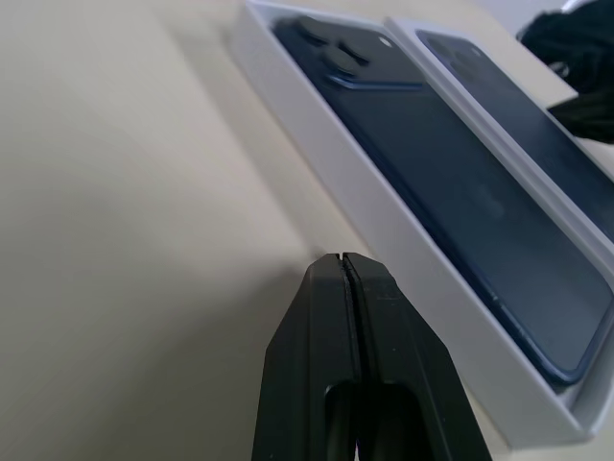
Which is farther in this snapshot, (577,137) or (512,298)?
(577,137)

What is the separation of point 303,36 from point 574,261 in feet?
0.425

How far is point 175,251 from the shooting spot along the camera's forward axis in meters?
0.089

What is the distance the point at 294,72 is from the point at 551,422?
123mm

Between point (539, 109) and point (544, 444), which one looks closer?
point (544, 444)

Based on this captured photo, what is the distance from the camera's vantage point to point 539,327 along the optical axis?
0.100 meters

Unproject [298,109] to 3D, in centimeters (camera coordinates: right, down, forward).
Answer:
(-0.3, -4.2, 12.8)

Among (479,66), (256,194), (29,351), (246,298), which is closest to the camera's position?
(29,351)

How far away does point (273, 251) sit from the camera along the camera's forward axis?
103 mm

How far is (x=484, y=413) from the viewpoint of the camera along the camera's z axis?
0.101m

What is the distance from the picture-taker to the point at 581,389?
98 millimetres

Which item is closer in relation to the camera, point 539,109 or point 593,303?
point 593,303

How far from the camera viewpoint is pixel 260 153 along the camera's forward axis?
4.82 inches

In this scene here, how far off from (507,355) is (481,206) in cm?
5.0

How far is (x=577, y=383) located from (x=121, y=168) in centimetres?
13.0

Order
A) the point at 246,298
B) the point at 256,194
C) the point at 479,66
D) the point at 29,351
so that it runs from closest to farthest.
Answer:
the point at 29,351 → the point at 246,298 → the point at 256,194 → the point at 479,66

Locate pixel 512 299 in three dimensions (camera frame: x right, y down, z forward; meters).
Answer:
(0.055, 0.018, 0.101)

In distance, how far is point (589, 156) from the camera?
0.221 metres

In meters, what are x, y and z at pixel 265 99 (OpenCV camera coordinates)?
(-0.016, -0.049, 0.140)

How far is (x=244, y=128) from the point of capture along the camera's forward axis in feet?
0.412

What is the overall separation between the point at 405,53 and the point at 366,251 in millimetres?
115

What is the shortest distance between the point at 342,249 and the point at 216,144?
50 mm

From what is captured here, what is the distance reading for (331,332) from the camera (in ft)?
0.209
